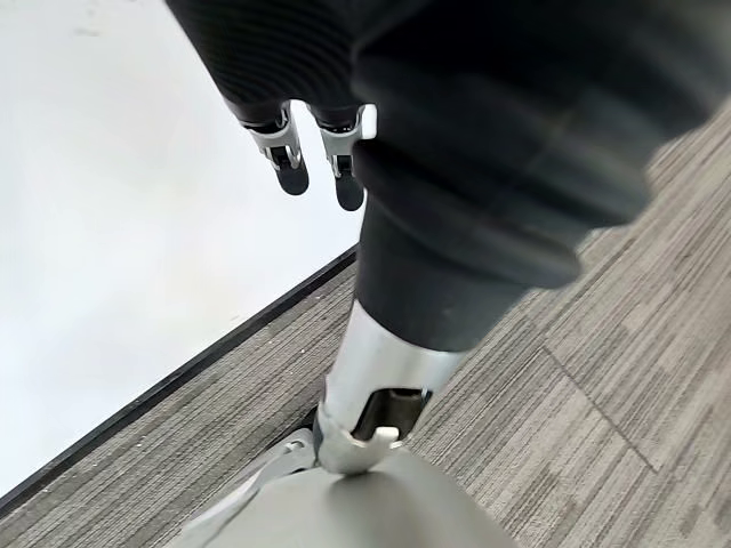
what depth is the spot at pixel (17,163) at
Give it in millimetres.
279 millimetres
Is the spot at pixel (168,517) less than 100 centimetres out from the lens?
yes
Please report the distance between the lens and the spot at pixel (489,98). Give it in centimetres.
5 centimetres
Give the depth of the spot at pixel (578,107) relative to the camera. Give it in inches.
2 inches
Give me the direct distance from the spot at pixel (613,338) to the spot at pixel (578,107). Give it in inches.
31 inches
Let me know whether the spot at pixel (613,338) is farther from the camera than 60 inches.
no
